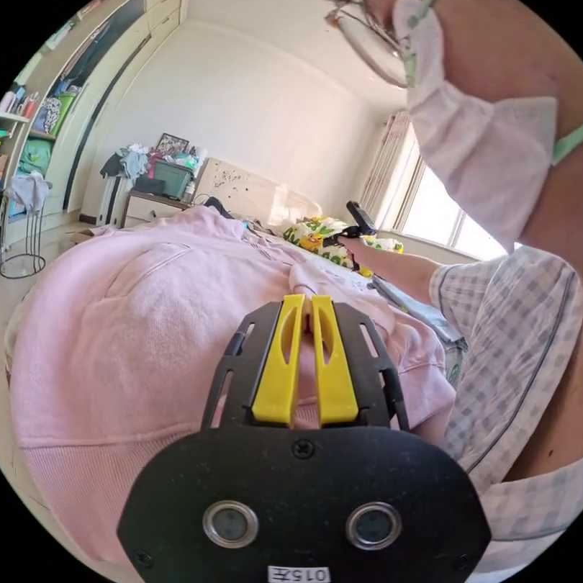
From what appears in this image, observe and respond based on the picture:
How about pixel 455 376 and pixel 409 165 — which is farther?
pixel 409 165

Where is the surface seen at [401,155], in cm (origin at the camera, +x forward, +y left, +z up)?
(235.3, -161.5, 205.2)

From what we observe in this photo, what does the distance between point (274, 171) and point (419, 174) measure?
2274 mm

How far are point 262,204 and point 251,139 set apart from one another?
1.007 meters

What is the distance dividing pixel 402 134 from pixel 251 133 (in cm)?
235.1

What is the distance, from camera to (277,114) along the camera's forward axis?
2.332 meters

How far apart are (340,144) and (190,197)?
2560 mm

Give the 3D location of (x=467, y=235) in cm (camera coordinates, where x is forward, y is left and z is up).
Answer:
(186.1, -217.1, 69.8)

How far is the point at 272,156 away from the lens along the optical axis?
2.629m

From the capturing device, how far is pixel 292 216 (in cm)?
307.7

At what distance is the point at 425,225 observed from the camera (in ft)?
7.894

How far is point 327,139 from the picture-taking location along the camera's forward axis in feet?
9.068

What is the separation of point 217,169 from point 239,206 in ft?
1.997

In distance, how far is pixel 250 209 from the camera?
273.7cm

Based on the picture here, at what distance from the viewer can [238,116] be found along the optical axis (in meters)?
2.188

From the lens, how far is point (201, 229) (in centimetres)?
57.6

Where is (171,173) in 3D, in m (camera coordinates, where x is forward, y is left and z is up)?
(1.881, 1.405, 1.337)

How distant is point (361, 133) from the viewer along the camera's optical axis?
2879 millimetres

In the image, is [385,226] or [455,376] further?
[385,226]

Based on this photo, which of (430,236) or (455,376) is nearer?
(455,376)

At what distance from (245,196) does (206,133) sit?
1098mm
